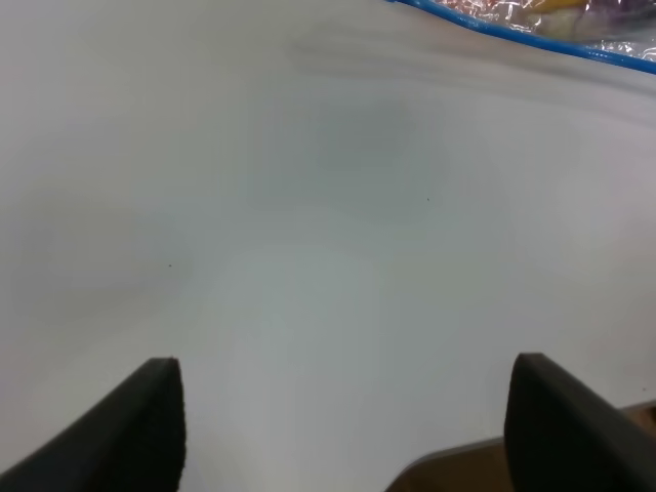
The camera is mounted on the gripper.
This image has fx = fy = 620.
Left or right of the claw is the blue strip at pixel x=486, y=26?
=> Right
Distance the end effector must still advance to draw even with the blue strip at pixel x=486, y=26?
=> 42.8 centimeters
